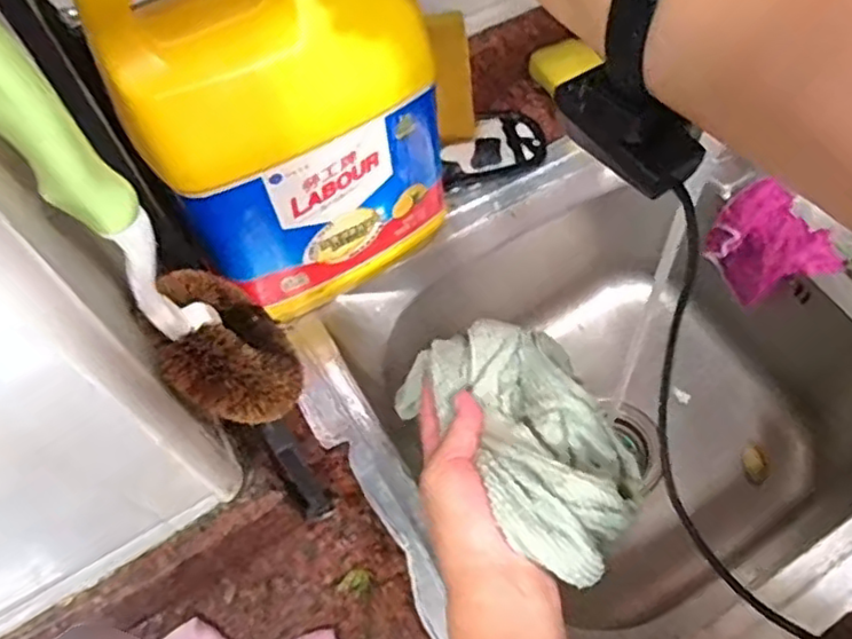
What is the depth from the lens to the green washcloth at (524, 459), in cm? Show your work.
Edge pixels: (419, 353), (604, 573)
Real size parallel to the image plane ~ 16.7 cm
Apparent size = sqrt((604 - 419)**2 + (573 - 353)**2) = 287 px
Focal length ~ 720 px
Distance from the camera = focal length * real size / apparent size = 720 * 16.7 / 287 = 41.9 cm
